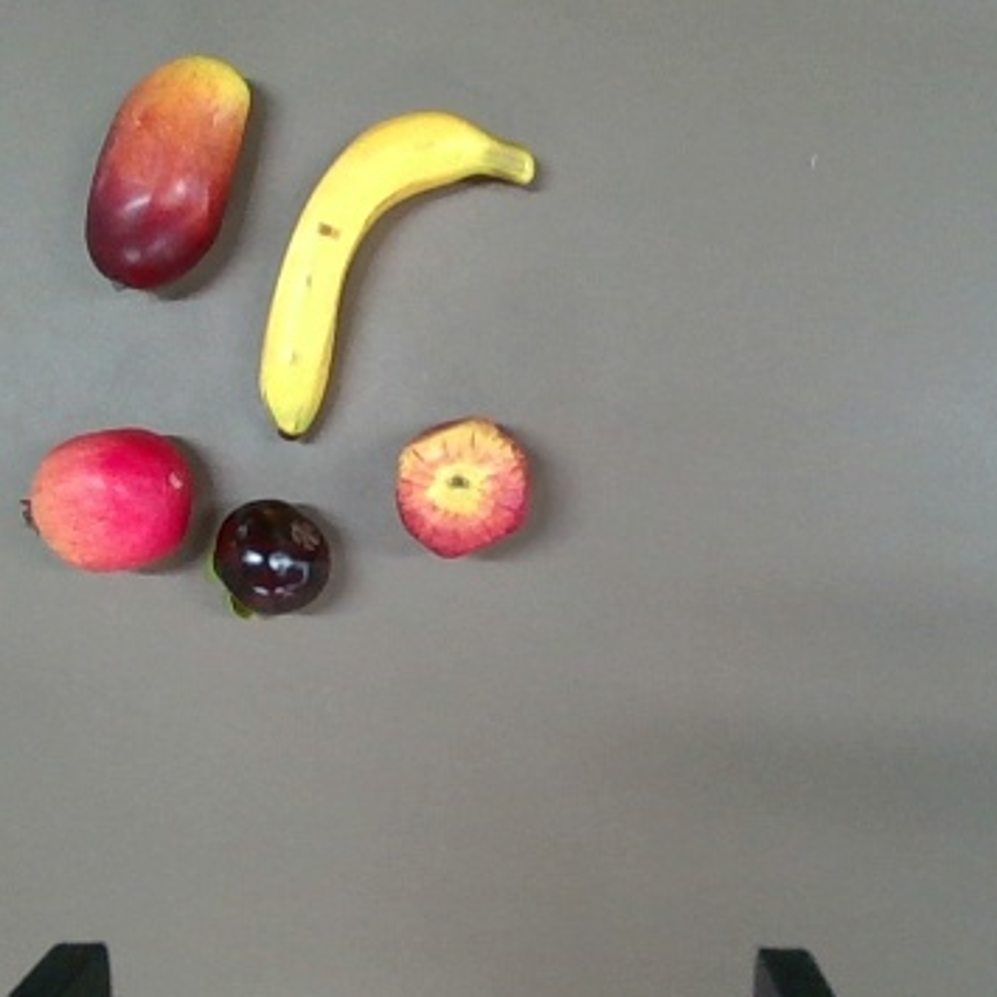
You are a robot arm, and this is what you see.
Edge to edge, the dark round fruit at (271, 551) spans 5.9 centimeters.
The physical width of the pinkish-red round fruit at (113, 495) comes out to 8.2 centimeters.
Going straight from the apple at (461, 484) to the red-yellow mango-like fruit at (164, 175) covers 20.9 centimeters.
The distance between the lens and the curved yellow banana is 55.1 centimeters.
The picture puts the pinkish-red round fruit at (113, 495) at a depth of 53.4 centimeters.
